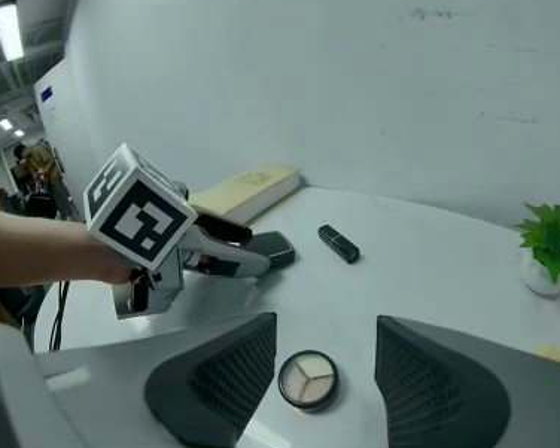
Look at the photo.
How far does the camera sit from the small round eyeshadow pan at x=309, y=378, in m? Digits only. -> 0.165
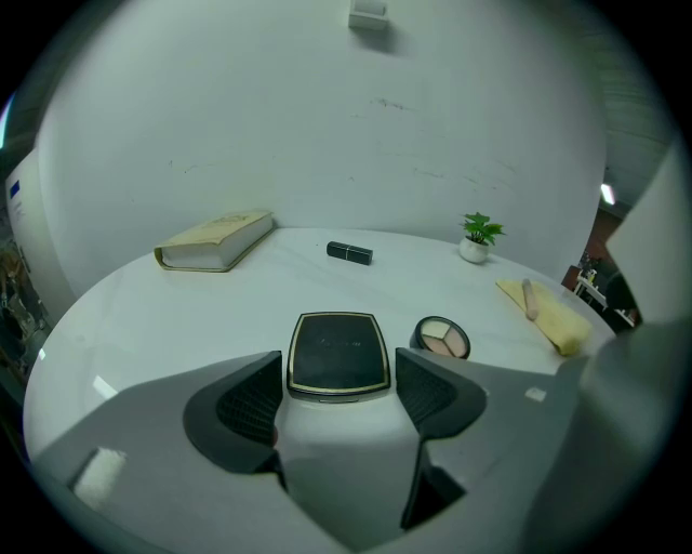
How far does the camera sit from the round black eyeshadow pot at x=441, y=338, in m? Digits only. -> 0.117
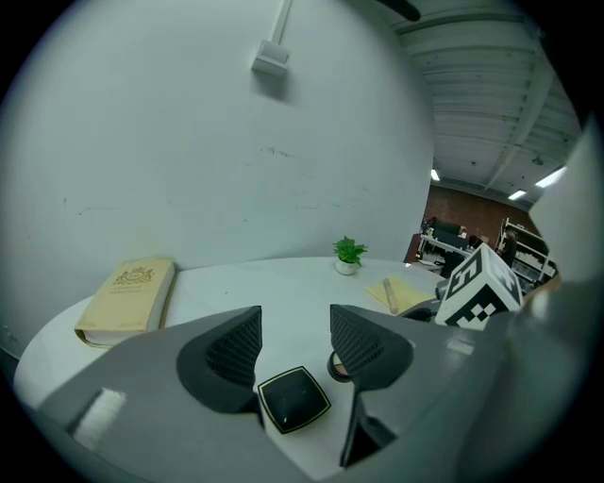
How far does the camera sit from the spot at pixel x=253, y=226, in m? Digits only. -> 0.386
